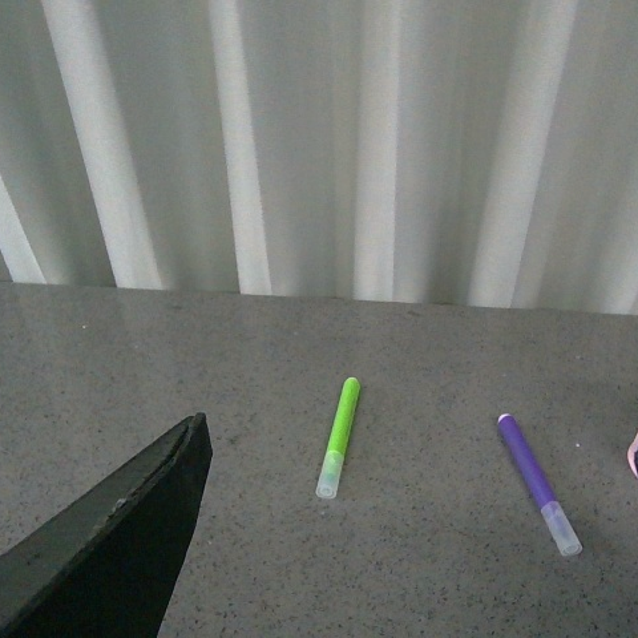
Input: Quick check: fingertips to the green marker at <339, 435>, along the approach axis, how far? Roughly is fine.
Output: The green marker at <339, 435> is 26 centimeters ahead.
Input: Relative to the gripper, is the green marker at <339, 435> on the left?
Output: yes
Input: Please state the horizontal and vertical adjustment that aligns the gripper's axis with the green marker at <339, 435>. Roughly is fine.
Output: The in-plane displacement from the gripper axis to the green marker at <339, 435> amounts to 3 centimeters left and 23 centimeters down.
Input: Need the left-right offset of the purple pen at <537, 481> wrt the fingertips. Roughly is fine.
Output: Roughly 12 centimeters right for the purple pen at <537, 481>.
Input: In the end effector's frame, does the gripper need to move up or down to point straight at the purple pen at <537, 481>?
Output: In gripper coordinates, the vertical direction toward the purple pen at <537, 481> is down.
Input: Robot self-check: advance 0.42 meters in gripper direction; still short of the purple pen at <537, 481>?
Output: no
